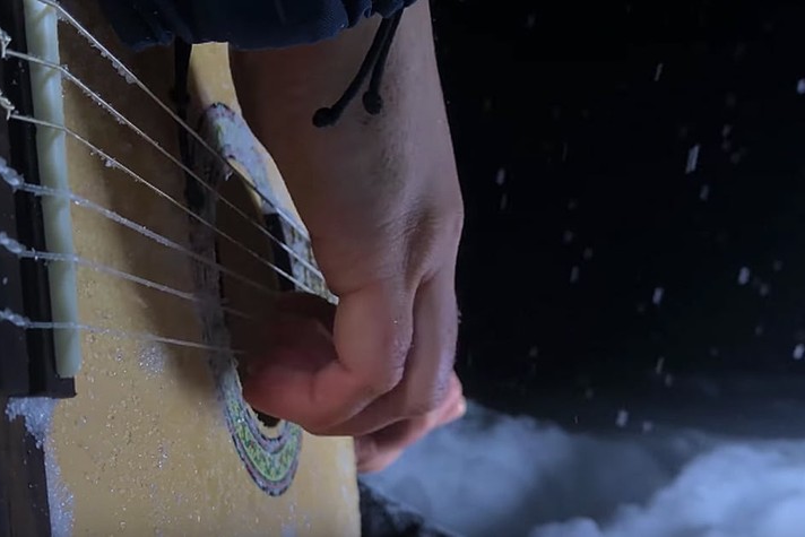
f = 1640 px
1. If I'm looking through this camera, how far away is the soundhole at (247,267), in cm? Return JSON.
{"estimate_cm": 57.5}
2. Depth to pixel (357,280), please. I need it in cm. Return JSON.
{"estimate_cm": 48.9}
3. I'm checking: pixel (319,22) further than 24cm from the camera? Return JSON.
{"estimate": true}
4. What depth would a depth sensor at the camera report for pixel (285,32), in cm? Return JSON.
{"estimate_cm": 41.2}
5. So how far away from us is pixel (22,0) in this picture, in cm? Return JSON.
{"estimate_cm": 39.3}
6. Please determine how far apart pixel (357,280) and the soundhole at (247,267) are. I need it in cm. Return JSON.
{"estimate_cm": 9.4}
